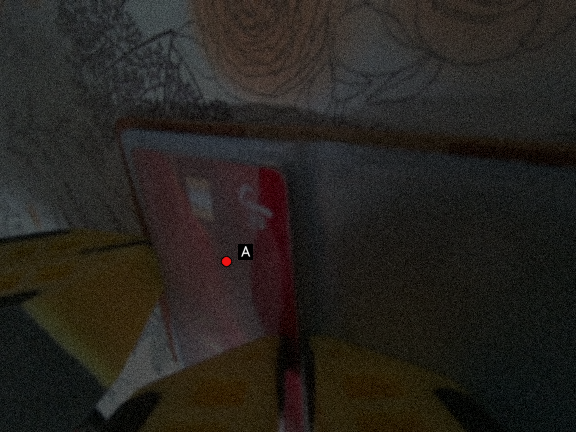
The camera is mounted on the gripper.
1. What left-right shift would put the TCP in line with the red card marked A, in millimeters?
left: 22 millimetres
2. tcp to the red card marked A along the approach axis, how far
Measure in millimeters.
approximately 27 millimetres
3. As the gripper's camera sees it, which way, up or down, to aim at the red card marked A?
up
